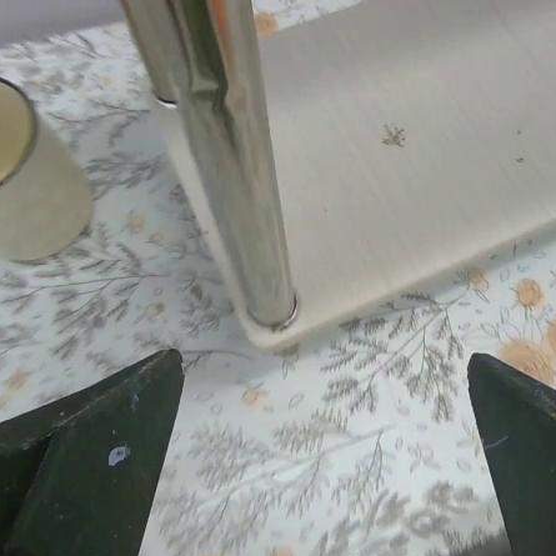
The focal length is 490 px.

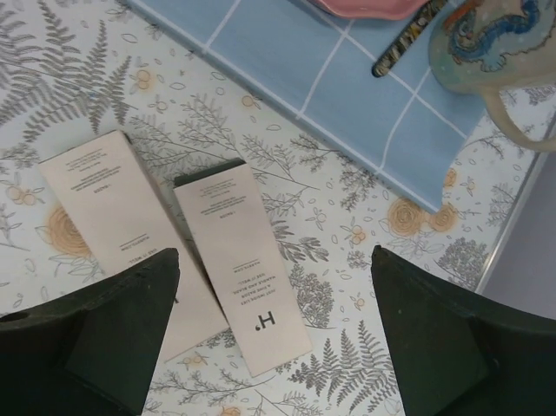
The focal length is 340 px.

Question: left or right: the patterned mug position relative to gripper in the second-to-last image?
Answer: left

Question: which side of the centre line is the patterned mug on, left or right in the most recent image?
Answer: right

